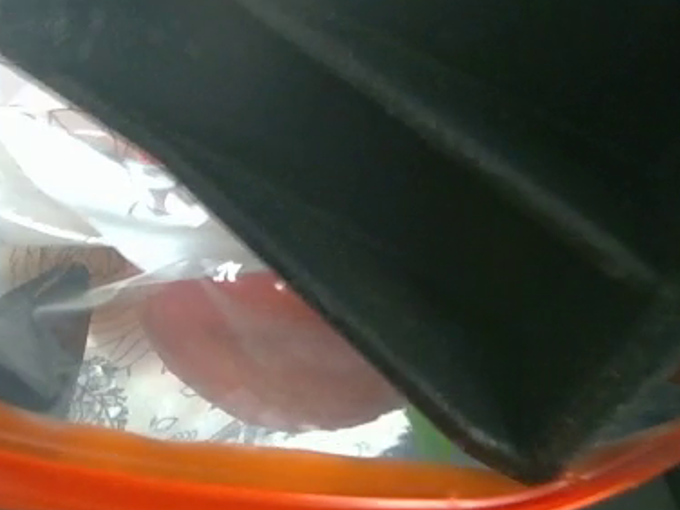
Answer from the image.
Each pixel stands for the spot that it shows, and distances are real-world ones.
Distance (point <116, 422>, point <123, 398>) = 0.6 centimetres.
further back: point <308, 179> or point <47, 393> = Point <47, 393>.
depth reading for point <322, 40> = 6.3 centimetres.
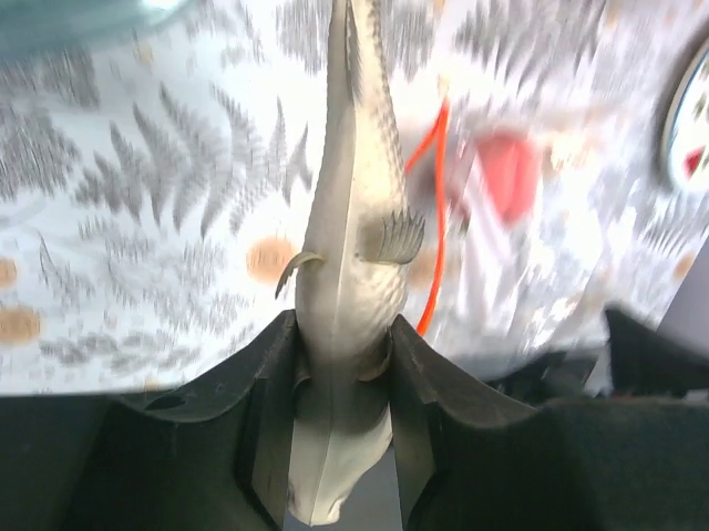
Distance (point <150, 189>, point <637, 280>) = 60.4 centimetres.
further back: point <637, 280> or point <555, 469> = Point <637, 280>.
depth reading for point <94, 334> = 30.5 centimetres.
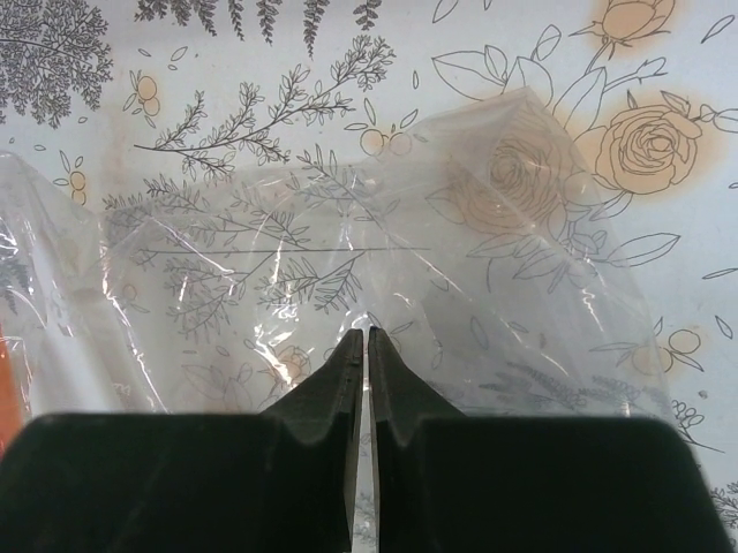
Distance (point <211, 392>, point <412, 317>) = 10.6 centimetres.
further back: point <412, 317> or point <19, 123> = Point <19, 123>.
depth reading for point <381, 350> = 11.9 centimetres.
